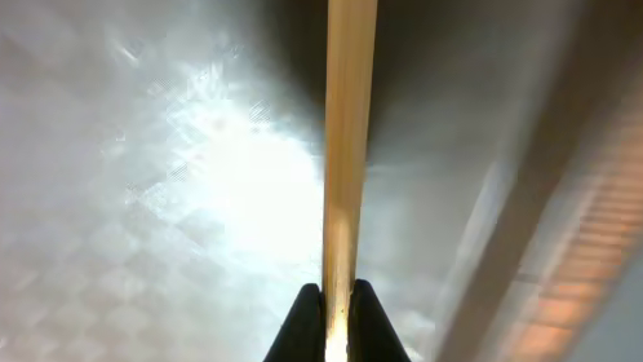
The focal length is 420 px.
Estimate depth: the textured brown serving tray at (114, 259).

Approximately 14.1 centimeters.

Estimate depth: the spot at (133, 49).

Depth: 10.4 centimeters.

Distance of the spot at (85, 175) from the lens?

Looks like 12.4 centimeters.

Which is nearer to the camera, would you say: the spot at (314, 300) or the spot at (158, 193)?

Pretty sure it's the spot at (314, 300).

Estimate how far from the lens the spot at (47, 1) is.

9.9 centimeters from the camera.

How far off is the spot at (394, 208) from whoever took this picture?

About 12.8 centimeters.

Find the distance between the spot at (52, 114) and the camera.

11.4 centimeters or so.

